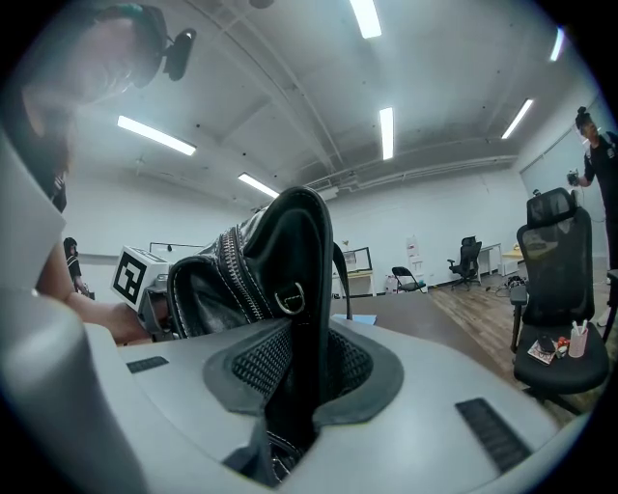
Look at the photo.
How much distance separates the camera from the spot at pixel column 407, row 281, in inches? 108.4 in
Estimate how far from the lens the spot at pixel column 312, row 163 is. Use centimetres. 352.6 cm
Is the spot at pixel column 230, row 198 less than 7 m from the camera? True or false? true
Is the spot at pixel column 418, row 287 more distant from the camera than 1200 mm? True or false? true
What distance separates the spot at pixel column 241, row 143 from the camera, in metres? 2.496 m
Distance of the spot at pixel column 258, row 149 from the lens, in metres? 2.754 m
